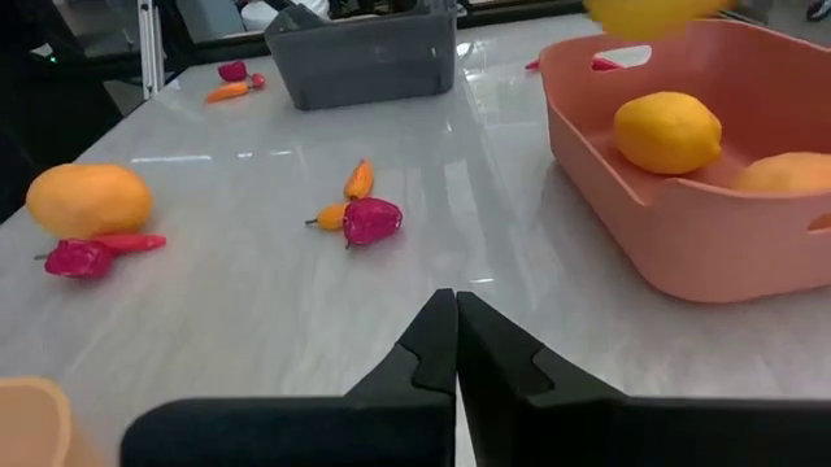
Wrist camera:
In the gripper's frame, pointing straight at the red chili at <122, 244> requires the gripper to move down.
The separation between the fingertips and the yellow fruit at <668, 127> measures 24.4 cm.
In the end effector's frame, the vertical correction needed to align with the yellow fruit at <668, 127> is 2.5 cm up.
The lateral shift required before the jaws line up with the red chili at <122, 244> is 21.6 cm to the left.
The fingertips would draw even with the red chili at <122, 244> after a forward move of 17.4 cm.
